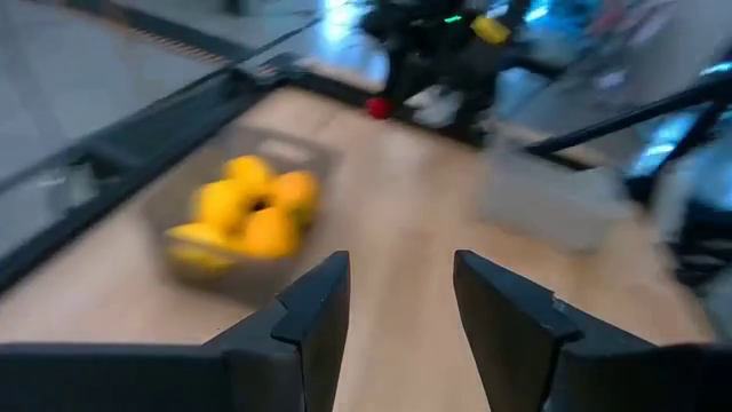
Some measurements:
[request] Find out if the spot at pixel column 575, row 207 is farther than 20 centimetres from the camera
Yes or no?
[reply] yes
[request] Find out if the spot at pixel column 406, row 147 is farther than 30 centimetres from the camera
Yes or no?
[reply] yes
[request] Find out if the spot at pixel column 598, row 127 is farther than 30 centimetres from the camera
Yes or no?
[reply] yes
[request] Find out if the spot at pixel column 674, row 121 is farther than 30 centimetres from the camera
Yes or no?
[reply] yes
